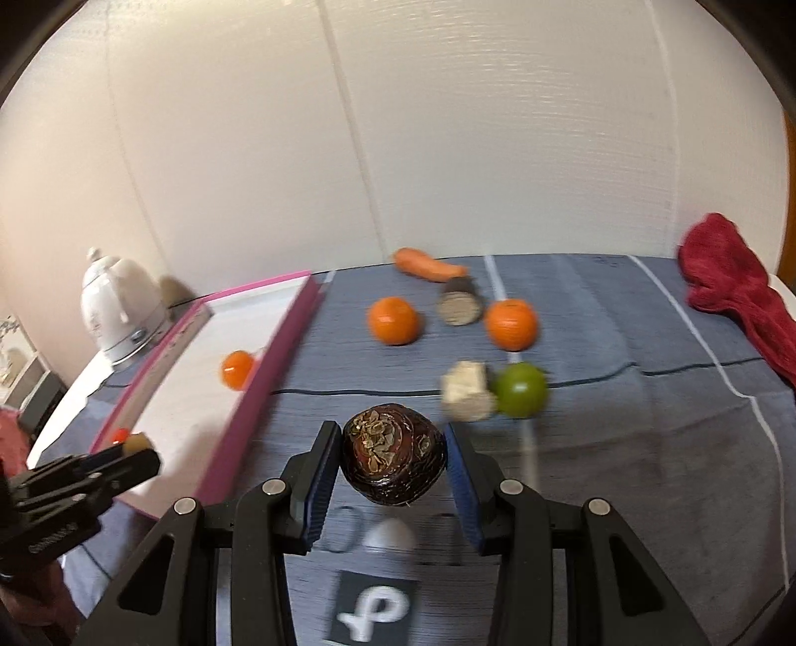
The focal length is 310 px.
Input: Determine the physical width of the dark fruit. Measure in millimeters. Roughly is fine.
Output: Width-wise, the dark fruit comes in at 42 millimetres.
